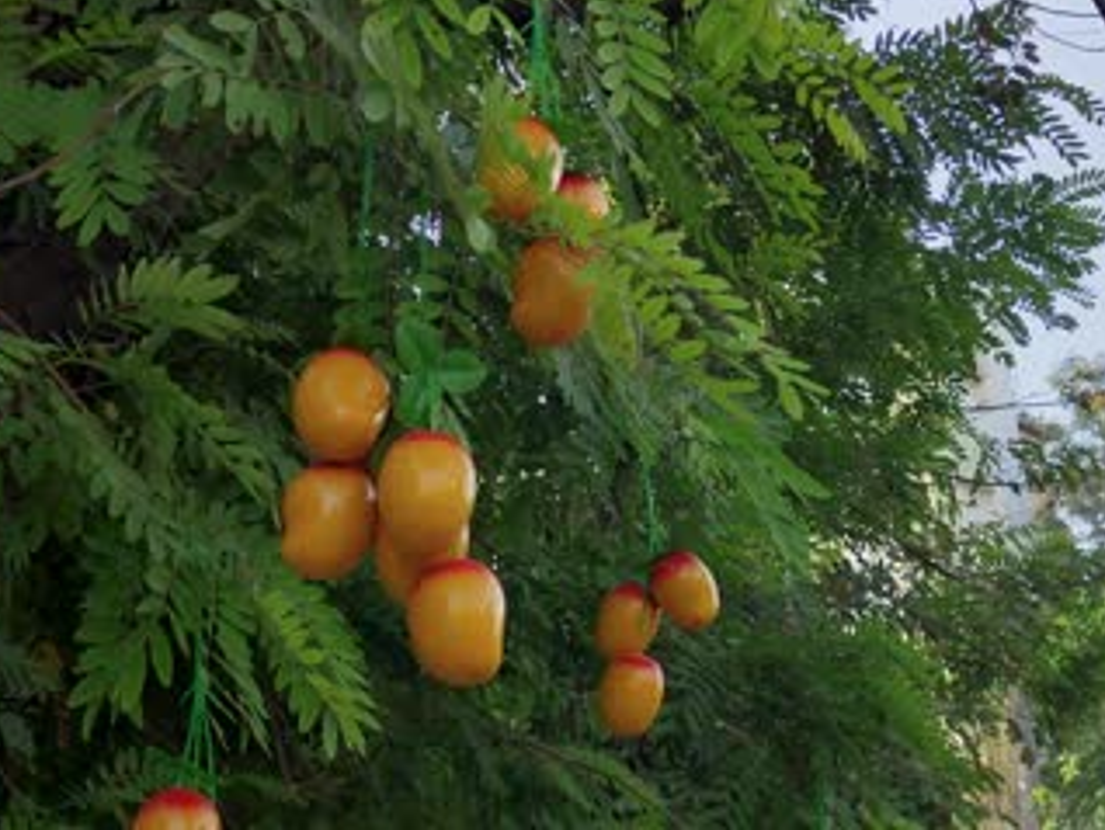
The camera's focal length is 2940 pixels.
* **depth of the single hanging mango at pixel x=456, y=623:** 2.26 m
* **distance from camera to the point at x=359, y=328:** 2.41 m
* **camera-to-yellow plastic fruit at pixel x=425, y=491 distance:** 2.22 m
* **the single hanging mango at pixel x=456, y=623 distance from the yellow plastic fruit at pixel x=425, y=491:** 0.11 m
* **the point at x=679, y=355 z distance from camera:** 2.43 m
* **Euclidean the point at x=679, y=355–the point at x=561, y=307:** 0.17 m
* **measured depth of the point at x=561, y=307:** 2.29 m
